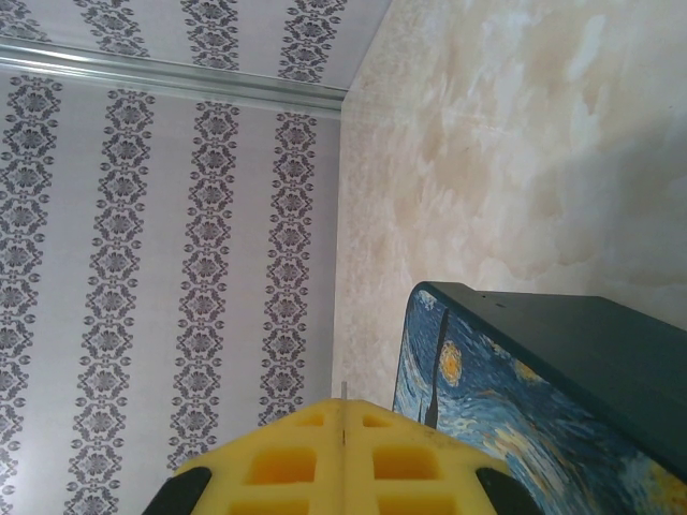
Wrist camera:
* **depth of the spot at (396, 19):** 439 mm.
* **nearer the camera, the spot at (535, 400) or the spot at (207, 140):** The spot at (535, 400).
* **measured depth of the spot at (601, 467):** 69 mm.
* **farthest of the spot at (659, 338) and the spot at (302, 204):** The spot at (302, 204).
* **point-to-point distance the spot at (48, 143)–the spot at (396, 19):** 554 mm.
* **depth at the spot at (48, 143):** 643 mm.
* **true distance the spot at (302, 204) to the spot at (601, 467):** 679 mm.
